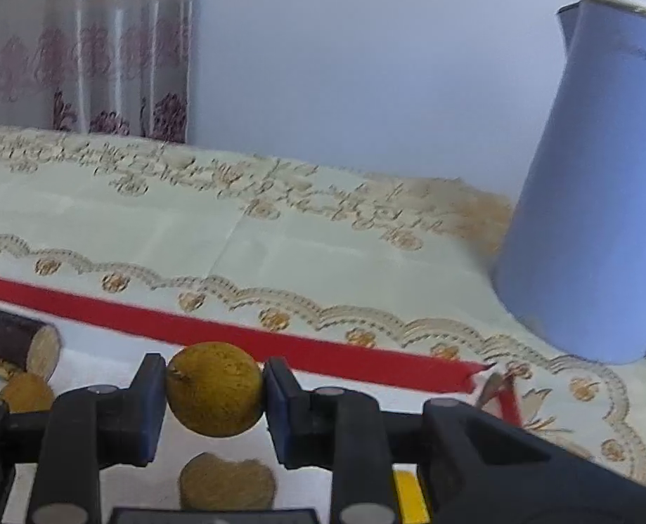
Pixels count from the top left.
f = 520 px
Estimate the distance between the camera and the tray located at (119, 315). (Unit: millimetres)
245
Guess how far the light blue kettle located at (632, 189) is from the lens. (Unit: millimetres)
284
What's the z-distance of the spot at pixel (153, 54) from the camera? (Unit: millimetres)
1168
